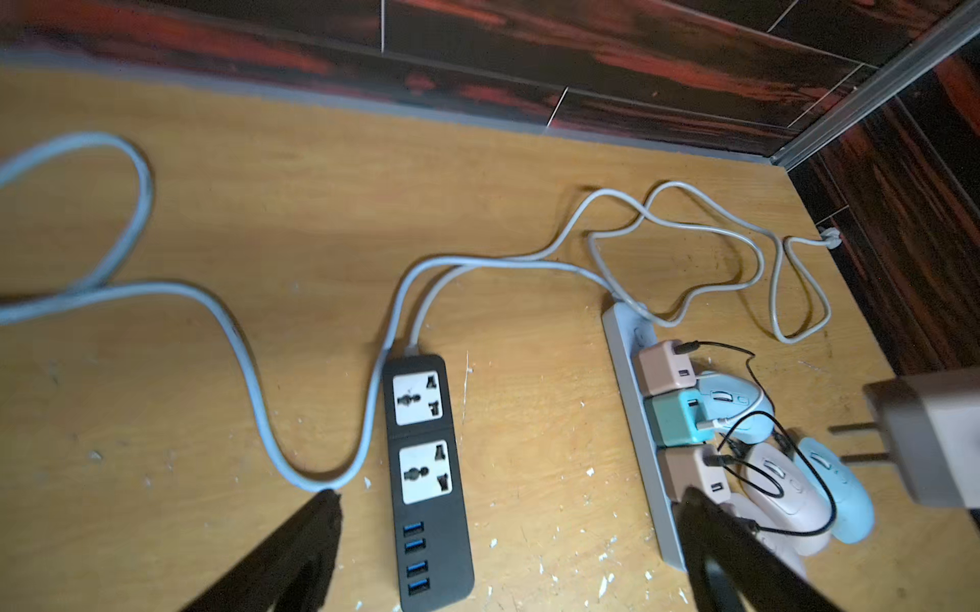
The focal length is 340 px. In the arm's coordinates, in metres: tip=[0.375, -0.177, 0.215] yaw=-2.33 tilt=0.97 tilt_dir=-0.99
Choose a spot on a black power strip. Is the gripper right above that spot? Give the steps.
Black power strip: at (426, 477)
Spot straight below the gripper: (426, 497)
Gap right in the picture ≈ -0.001 m
Gap up in the picture ≈ 0.013 m
Picture right, in the arm's axes = (cos(yaw), sin(yaw)) = (cos(-2.33), sin(-2.33)) = (-0.688, -0.725)
Picture up, in the arm's axes = (-sin(yaw), cos(yaw)) = (0.725, -0.688)
Move = gap right × picture right + gap up × picture up = -0.001 × (-0.688, -0.725) + 0.013 × (0.725, -0.688) = (0.010, -0.008) m
New position = tip + move = (0.375, -0.177) + (0.010, -0.008) = (0.385, -0.185) m
Length of the move = √(0.010² + (-0.008)²) = 0.013 m
Lined up (within 0.02 m)? 0.013 < 0.02, so yes
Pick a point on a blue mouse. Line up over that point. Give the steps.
Blue mouse: at (733, 409)
Spot straight below the gripper: (426, 497)
Gap right in the picture ≈ 0.295 m
Gap up in the picture ≈ 0.073 m
Picture right, in the arm's axes = (cos(yaw), sin(yaw)) = (cos(-2.33), sin(-2.33)) = (-0.688, -0.725)
Picture up, in the arm's axes = (-sin(yaw), cos(yaw)) = (0.725, -0.688)
Move = gap right × picture right + gap up × picture up = 0.295 × (-0.688, -0.725) + 0.073 × (0.725, -0.688) = (-0.150, -0.264) m
New position = tip + move = (0.375, -0.177) + (-0.150, -0.264) = (0.225, -0.441) m
Length of the move = √((-0.150)² + (-0.264)²) = 0.304 m
Lined up to begin with (within 0.02 m)? 0.304 ≥ 0.02, so no
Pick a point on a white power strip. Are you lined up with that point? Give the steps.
White power strip: at (628, 402)
Spot straight below the gripper: (426, 497)
Gap right in the picture ≈ 0.190 m
Gap up in the picture ≈ 0.077 m
Picture right, in the arm's axes = (cos(yaw), sin(yaw)) = (cos(-2.33), sin(-2.33)) = (-0.688, -0.725)
Picture up, in the arm's axes = (-sin(yaw), cos(yaw)) = (0.725, -0.688)
Move = gap right × picture right + gap up × picture up = 0.190 × (-0.688, -0.725) + 0.077 × (0.725, -0.688) = (-0.075, -0.191) m
New position = tip + move = (0.375, -0.177) + (-0.075, -0.191) = (0.300, -0.368) m
Length of the move = √((-0.075)² + (-0.191)²) = 0.205 m
Lined up (within 0.02 m)? 0.205 ≥ 0.02, so no
